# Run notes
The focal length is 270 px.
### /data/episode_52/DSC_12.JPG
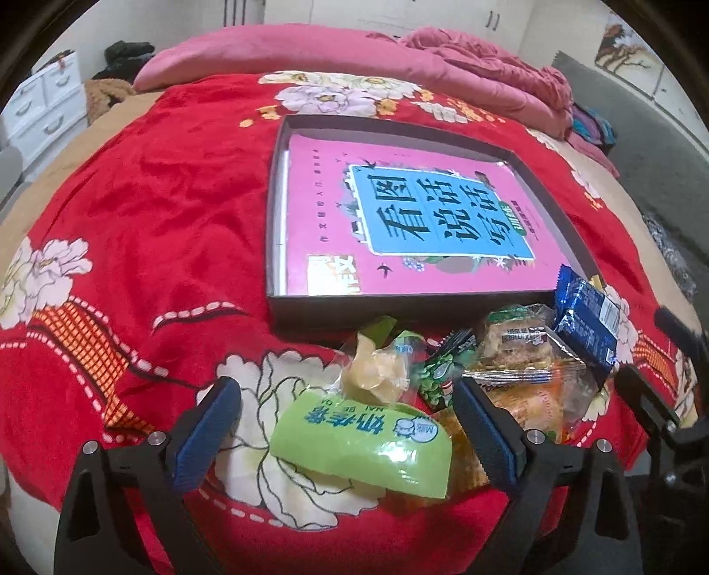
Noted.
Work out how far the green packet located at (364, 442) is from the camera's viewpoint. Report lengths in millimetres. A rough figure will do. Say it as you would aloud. One hundred one millimetres.
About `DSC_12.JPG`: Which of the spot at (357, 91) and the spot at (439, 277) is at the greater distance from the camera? The spot at (357, 91).
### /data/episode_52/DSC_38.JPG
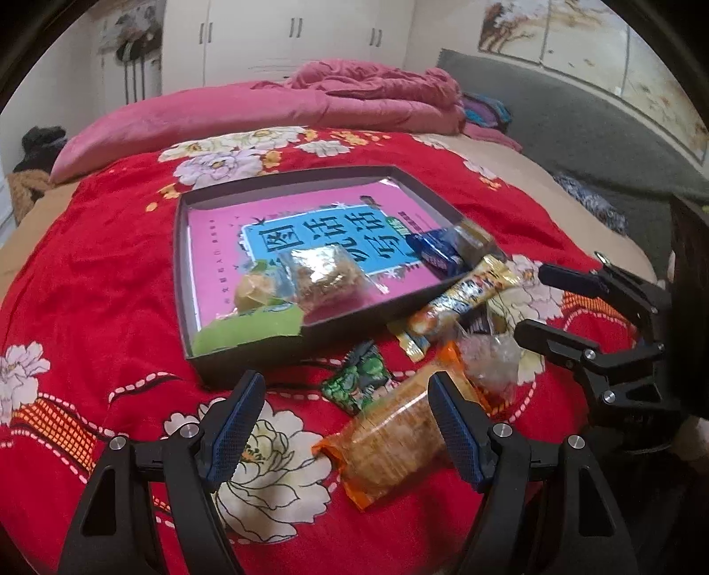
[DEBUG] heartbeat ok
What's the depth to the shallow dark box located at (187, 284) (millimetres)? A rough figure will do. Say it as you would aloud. One hundred ninety-seven millimetres.
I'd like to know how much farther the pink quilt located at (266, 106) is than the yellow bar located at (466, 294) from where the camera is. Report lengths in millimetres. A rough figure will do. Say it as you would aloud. Three hundred thirty-two millimetres.
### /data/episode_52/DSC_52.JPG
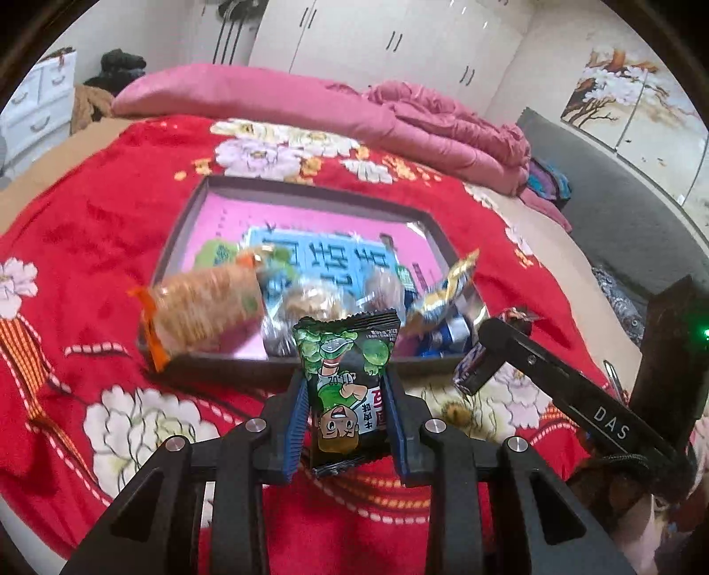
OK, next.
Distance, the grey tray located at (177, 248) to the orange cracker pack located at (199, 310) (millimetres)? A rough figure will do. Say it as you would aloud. One hundred millimetres.
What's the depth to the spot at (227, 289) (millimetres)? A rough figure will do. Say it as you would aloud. One hundred sixty-five millimetres.
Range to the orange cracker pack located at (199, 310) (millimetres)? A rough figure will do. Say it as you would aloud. One hundred forty-six millimetres.
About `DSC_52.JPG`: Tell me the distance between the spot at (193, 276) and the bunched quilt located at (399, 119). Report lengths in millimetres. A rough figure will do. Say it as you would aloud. Seven hundred eighteen millimetres.
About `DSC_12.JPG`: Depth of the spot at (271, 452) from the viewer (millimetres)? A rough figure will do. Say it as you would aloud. One hundred eight millimetres.
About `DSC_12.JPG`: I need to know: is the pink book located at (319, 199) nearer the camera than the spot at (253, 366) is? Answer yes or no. No.
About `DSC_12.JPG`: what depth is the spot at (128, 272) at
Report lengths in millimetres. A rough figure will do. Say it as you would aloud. One hundred forty-four millimetres.
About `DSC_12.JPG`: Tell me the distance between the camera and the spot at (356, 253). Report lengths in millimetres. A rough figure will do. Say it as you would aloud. One hundred eighty-four millimetres.
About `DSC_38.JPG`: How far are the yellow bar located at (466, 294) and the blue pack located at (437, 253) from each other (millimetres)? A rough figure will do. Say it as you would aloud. Sixty-five millimetres.
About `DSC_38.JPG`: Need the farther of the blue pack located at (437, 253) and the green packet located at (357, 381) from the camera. The blue pack.
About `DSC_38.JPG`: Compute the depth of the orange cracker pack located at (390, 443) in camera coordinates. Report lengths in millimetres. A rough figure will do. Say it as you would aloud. One hundred twenty-six millimetres.
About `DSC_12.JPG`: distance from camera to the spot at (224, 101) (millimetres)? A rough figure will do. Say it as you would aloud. Three hundred two millimetres.
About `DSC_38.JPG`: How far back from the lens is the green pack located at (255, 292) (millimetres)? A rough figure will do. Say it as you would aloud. One hundred seventy-seven millimetres.
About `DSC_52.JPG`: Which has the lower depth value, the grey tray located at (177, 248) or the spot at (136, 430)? The spot at (136, 430).
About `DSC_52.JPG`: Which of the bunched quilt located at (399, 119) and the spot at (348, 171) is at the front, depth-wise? The spot at (348, 171).
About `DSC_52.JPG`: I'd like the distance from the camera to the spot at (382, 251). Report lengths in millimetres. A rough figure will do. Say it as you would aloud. Three hundred sixteen millimetres.
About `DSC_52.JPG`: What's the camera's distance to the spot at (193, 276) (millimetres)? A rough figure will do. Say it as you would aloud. One hundred fifty millimetres.
